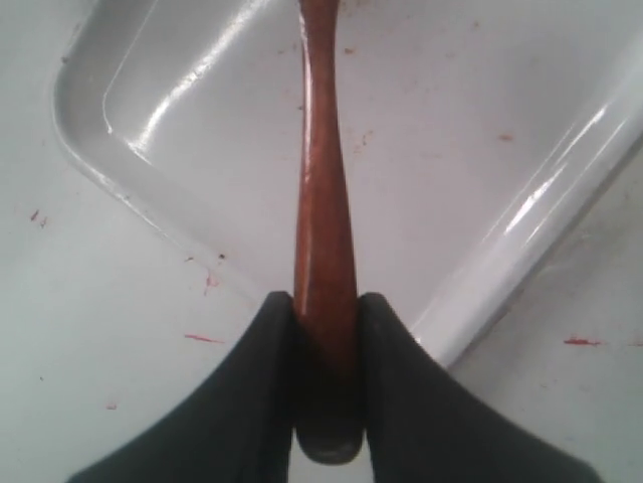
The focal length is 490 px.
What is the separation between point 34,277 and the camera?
0.23m

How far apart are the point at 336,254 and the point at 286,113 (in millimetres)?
109

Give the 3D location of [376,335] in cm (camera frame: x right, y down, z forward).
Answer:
(1.1, 2.3, 9.9)

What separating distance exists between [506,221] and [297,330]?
114 millimetres

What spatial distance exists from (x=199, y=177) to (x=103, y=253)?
0.190ft

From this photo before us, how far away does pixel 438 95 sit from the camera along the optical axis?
0.639 ft

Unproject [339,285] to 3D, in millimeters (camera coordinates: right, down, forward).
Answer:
(4, 15, 110)

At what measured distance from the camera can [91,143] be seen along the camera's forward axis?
222mm

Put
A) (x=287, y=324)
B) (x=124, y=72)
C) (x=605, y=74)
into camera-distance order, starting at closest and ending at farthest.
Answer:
(x=287, y=324), (x=605, y=74), (x=124, y=72)

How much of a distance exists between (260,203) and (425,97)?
8.0cm

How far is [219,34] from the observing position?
209 millimetres

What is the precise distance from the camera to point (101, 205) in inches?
8.84

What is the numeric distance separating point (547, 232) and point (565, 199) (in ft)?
0.05

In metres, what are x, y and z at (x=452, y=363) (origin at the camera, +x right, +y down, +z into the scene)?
(0.054, 0.059, 0.204)

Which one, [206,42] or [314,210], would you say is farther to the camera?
[206,42]

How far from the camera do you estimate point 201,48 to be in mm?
211

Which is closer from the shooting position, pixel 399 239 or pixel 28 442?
pixel 399 239

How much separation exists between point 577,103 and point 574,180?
28 mm

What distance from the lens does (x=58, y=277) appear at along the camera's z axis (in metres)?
0.23

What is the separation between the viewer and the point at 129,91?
218mm

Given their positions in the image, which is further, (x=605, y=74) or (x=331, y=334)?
(x=605, y=74)

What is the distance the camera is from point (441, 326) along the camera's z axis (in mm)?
199

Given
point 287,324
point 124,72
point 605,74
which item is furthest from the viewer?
point 124,72
